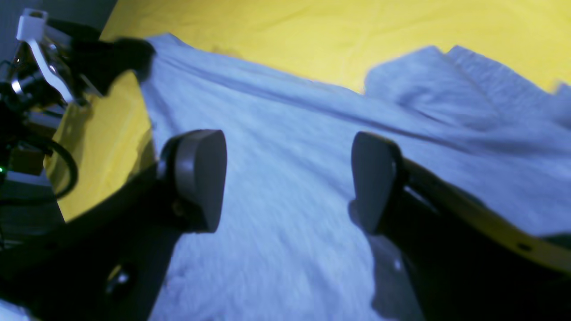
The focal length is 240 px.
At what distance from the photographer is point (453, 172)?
0.695 feet

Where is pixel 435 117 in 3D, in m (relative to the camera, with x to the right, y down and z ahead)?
(0.140, -0.041, 0.229)

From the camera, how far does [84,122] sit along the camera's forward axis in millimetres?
630

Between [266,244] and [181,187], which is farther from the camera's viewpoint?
[266,244]

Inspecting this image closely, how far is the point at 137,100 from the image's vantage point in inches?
20.54

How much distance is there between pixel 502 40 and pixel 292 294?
317 millimetres

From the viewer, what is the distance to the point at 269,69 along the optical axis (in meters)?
0.353

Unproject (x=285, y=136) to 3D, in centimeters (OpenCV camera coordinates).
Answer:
(-0.1, -3.1, 30.8)

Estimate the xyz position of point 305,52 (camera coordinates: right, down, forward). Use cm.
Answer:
(2.6, -14.5, 32.8)

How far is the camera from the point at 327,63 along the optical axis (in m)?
0.307

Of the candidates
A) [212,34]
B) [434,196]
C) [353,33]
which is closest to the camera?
[434,196]

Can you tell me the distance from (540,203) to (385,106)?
5.74 inches

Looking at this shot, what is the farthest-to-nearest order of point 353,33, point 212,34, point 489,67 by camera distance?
point 212,34 > point 353,33 > point 489,67

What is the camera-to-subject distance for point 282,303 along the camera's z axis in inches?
10.29

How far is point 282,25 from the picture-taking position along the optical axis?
36.1cm

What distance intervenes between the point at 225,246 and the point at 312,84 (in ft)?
0.776

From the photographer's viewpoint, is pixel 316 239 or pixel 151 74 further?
pixel 151 74

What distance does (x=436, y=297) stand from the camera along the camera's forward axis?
6.5 cm

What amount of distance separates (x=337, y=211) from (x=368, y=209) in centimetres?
16.9

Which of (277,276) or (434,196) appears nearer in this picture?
(434,196)

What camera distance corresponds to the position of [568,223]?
169 millimetres

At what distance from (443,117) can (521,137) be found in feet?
0.190

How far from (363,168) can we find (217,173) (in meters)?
0.058
